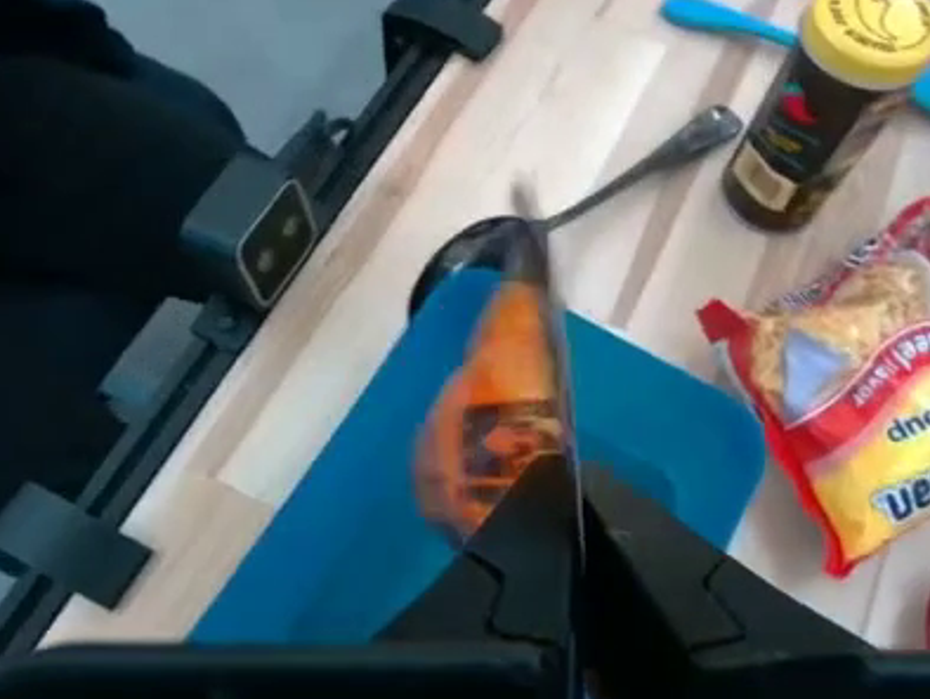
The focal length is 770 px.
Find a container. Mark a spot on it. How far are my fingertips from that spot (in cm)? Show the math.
Where the fingertips would meet: at (575, 490), depth ≈ 10.9 cm
Container: at (869, 24), depth ≈ 27.6 cm
Ahead = object depth - fingertip depth = 27.6 - 10.9 = 16.7 cm
Right of the fingertips ≈ 12.3 cm
Down from the fingertips ≈ -14.0 cm
Total distance = sqrt(ahead^2 + right^2 + down^2) = sqrt(16.7^2 + 12.3^2 + (-14.0)^2) = 25.0 cm
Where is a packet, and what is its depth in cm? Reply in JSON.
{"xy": [907, 383], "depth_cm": 29.2}
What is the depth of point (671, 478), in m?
0.302
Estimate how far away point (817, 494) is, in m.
0.290
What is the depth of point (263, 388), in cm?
31.9
